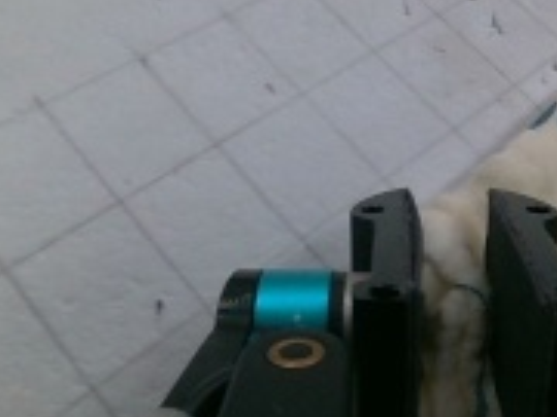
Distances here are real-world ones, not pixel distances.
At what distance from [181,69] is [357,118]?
0.114 feet

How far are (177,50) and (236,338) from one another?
73 millimetres

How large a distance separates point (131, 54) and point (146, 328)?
0.180ft

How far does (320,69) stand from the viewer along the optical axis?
5.31 inches

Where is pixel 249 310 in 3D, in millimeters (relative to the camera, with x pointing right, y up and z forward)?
(-3, -12, 80)

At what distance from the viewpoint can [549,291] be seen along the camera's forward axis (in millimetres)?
70

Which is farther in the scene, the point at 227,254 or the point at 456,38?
the point at 456,38

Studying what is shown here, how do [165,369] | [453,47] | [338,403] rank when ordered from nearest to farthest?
[338,403] → [165,369] → [453,47]

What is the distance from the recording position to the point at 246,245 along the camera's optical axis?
0.374 ft

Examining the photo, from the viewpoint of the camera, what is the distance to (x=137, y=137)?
0.403 feet

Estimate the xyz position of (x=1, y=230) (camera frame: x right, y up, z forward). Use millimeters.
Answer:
(-42, -3, 112)

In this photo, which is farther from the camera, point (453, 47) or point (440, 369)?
point (453, 47)

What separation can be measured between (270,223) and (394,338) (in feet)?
0.16

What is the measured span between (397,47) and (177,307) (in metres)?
0.07

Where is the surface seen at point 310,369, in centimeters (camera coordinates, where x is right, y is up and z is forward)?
(0.3, -1.6, 6.5)

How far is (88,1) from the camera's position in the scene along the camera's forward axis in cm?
13.7

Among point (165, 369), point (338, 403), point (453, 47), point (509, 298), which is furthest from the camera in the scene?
point (453, 47)

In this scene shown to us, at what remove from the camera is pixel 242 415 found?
0.196 ft

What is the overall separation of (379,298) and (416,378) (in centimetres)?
1.1

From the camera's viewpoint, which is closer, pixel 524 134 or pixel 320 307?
pixel 320 307

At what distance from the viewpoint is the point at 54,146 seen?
12.0 cm

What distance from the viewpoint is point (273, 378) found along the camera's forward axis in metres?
0.06

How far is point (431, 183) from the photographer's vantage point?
124 millimetres
